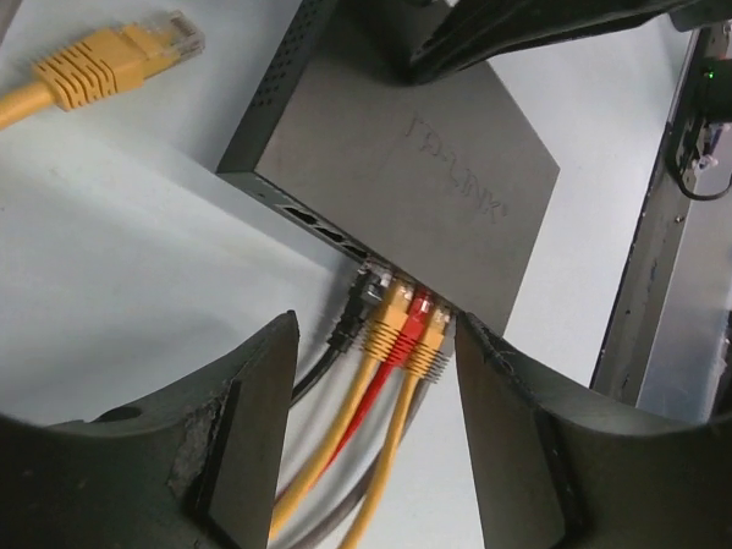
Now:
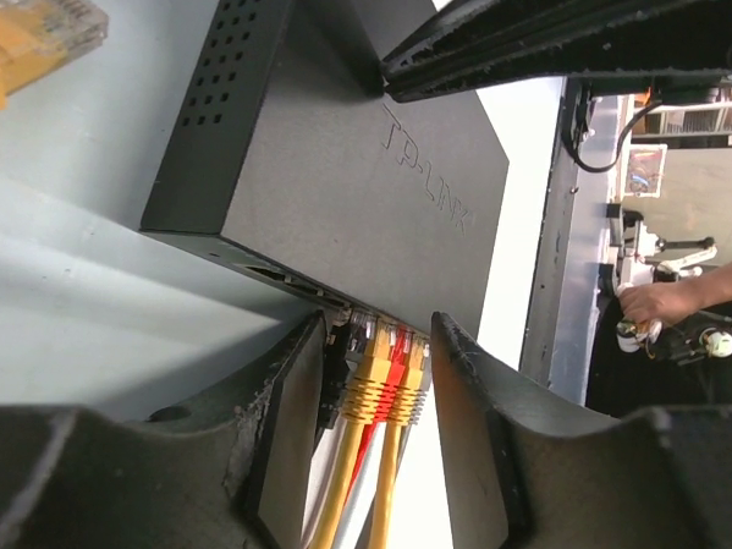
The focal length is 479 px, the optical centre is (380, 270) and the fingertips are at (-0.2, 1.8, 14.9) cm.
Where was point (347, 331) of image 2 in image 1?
[365, 277]
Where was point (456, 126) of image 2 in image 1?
[489, 127]
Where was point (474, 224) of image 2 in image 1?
[508, 216]
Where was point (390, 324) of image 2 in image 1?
[407, 282]
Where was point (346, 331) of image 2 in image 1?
[365, 277]
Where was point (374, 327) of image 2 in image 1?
[390, 279]
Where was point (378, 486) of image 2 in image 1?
[389, 425]
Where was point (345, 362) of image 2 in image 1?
[361, 301]
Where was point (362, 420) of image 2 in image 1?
[374, 354]
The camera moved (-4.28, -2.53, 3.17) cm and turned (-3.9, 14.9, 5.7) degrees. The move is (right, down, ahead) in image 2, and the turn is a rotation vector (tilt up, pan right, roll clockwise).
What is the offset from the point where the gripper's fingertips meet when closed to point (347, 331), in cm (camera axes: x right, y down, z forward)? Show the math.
In image 1: (365, 277)
Lens distortion: small
With the camera's turn undone = (365, 277) rotated by (3.9, -14.9, -5.7) degrees = (236, 252)
Shift in x = 236 - 347 = -111 px
Pixels from centre = 236 - 380 = -144 px
Depth = (focal length * move right - pixels from centre * move ahead) / shift = (479 * (-4.28) - (-144) * 3.17) / (-111) = (-2050.12 - (-456.48)) / (-111) = -1593.64 / (-111) = 14.4 cm
Right of the camera = (x - centre x) * depth / focal length = (347 - 380) * 14.4 / 479 = -1.0 cm
Down from the camera = (y - centre y) * depth / focal length = (331 - 270) * 14.4 / 479 = 1.8 cm
From the fingertips = (right, down, depth) - fingertips = (-1.0, 1.8, 14.4) - (-0.2, 1.8, 14.9) = (-0.8, 0.0, -0.5) cm
If I closed now, would that point be between the fingertips? yes
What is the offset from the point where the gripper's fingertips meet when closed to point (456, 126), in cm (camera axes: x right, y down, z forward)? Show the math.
In image 1: (489, 127)
Lens distortion: small
With the camera's turn undone = (489, 127) rotated by (3.9, -14.9, -5.7) degrees = (347, 90)
Shift in x = 347 - 456 = -109 px
Pixels from centre = 347 - 380 = -33 px
Depth = (focal length * move right - pixels from centre * move ahead) / shift = (479 * (-4.28) - (-33) * 3.17) / (-109) = (-2050.12 - (-104.61)) / (-109) = -1945.51 / (-109) = 17.8 cm
Right of the camera = (x - centre x) * depth / focal length = (456 - 380) * 17.8 / 479 = 2.8 cm
Down from the camera = (y - centre y) * depth / focal length = (126 - 270) * 17.8 / 479 = -5.4 cm
From the fingertips = (right, down, depth) - fingertips = (2.8, -5.4, 17.8) - (-0.2, 1.8, 14.9) = (3.0, -7.2, 2.9) cm
If I closed now, would that point be between the fingertips? no
